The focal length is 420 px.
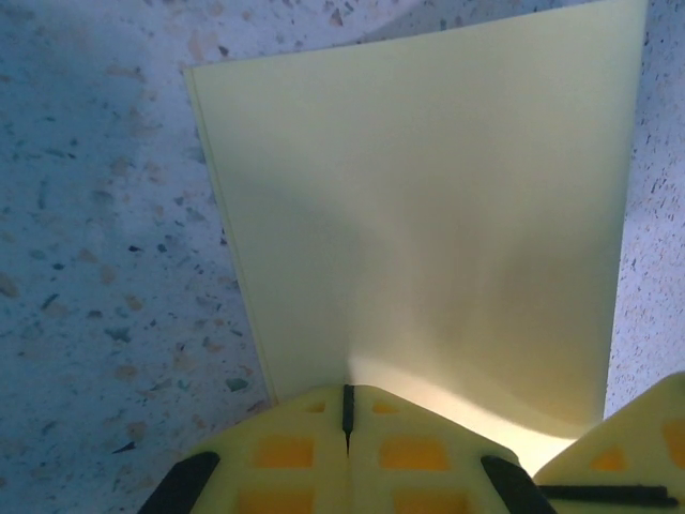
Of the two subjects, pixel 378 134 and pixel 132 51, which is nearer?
pixel 132 51

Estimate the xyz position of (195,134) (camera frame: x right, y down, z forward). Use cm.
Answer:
(-2.2, -1.8, 6.1)

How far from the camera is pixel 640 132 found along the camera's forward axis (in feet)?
0.471

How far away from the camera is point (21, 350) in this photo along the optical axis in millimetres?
56

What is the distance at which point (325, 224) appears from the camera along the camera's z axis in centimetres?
7.6

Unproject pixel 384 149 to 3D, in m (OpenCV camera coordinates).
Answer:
(0.008, -0.020, 0.078)

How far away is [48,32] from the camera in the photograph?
48 mm

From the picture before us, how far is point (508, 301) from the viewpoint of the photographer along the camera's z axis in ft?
0.384

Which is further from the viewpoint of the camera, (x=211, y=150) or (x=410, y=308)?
(x=410, y=308)

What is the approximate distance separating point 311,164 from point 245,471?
0.160 ft

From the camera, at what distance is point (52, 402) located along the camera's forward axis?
0.060 m

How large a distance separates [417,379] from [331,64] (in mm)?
75

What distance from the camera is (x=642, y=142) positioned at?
0.147 m

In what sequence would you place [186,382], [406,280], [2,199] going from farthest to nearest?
[406,280], [186,382], [2,199]

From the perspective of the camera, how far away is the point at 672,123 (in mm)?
157

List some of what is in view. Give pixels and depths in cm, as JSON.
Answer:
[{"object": "paper", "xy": [428, 214], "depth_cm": 8.9}, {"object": "table", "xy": [96, 268], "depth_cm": 5.8}]

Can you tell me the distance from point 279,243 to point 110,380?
34 millimetres

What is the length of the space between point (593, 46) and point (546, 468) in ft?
0.335
